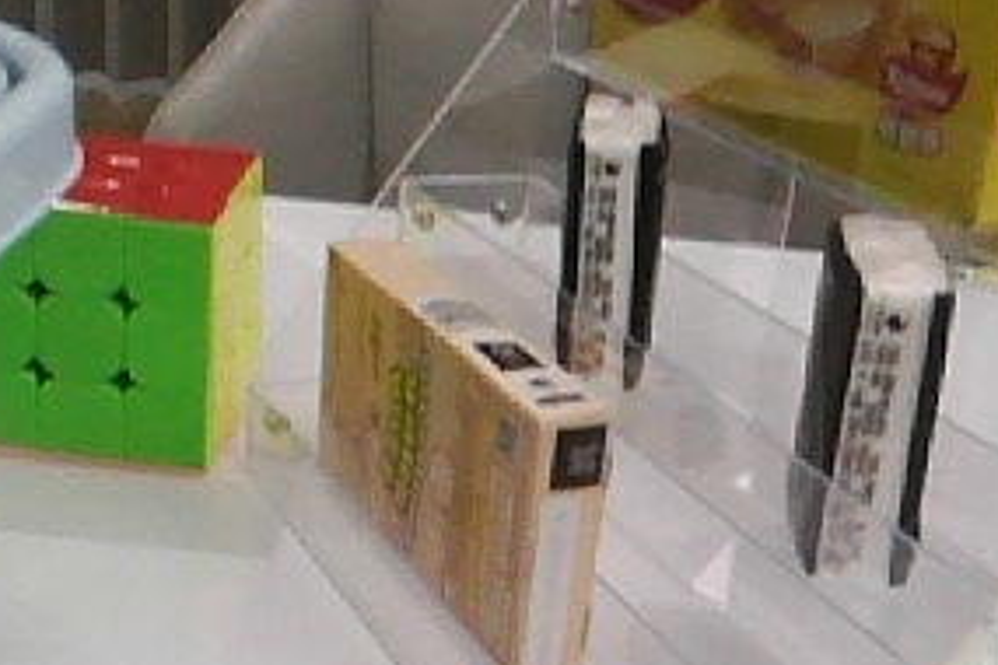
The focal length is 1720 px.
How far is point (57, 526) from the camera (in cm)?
55.8
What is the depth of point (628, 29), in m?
0.559
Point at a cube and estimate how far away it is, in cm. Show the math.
Location: (117, 320)
Endpoints: (100, 457), (136, 141)
Size in pixels = sqrt((136 - 100)^2 + (457 - 141)^2) = 318 px
True size ≈ 11.6 cm
Distance = focal length * true size / size in pixels = 1720 * 11.6 / 318 = 62.7 cm
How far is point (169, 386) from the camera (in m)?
0.588
